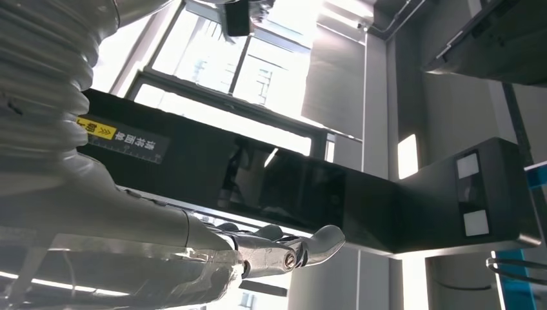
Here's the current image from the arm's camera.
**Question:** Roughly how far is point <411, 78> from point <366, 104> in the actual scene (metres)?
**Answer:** 0.75 m.

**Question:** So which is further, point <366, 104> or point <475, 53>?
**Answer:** Point <366, 104>.

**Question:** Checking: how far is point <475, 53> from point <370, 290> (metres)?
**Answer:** 2.54 m.

